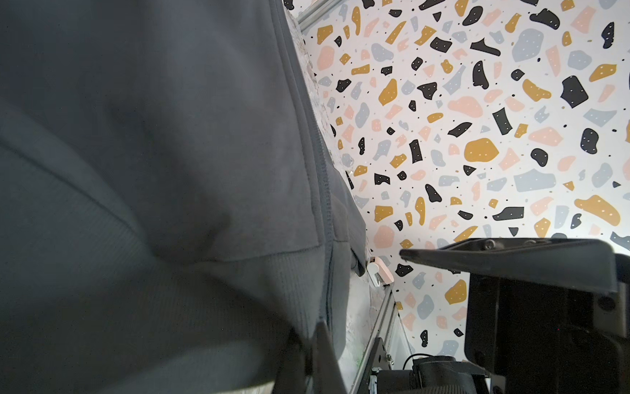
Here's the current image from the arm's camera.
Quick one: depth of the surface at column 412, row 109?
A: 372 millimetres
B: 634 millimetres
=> B: 634 millimetres
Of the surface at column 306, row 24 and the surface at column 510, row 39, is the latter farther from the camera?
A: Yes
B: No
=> B: No
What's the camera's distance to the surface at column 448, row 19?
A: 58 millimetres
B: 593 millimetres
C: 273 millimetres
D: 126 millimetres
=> B: 593 millimetres
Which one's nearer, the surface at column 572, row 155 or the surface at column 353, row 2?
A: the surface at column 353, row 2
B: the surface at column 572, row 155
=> B: the surface at column 572, row 155
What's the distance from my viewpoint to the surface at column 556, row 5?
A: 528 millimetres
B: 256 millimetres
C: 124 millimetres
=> A: 528 millimetres
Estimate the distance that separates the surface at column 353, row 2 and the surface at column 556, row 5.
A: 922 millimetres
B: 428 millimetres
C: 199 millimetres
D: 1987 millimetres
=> B: 428 millimetres
